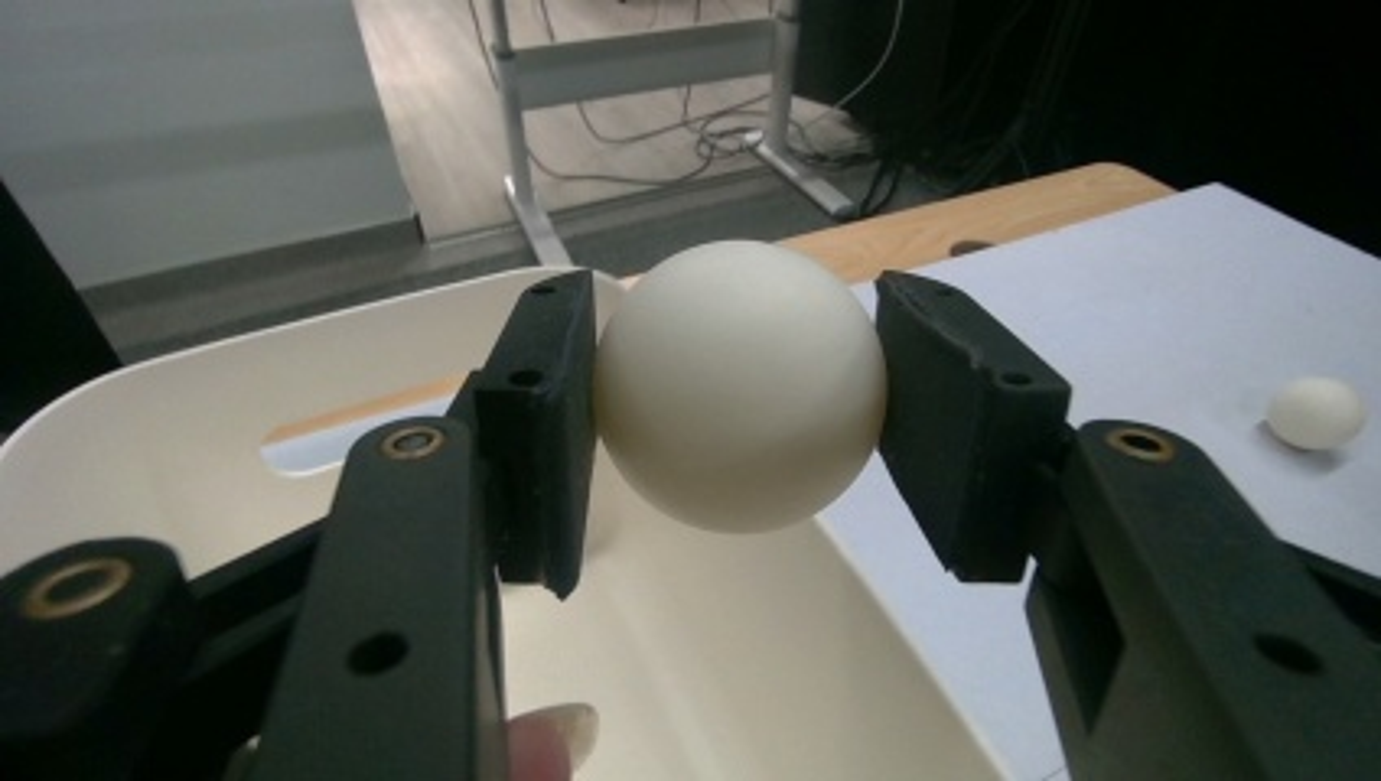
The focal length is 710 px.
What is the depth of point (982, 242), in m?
0.583
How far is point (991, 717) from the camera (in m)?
0.278
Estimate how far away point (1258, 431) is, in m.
0.400
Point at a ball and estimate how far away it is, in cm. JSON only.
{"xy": [740, 372], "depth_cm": 9.9}
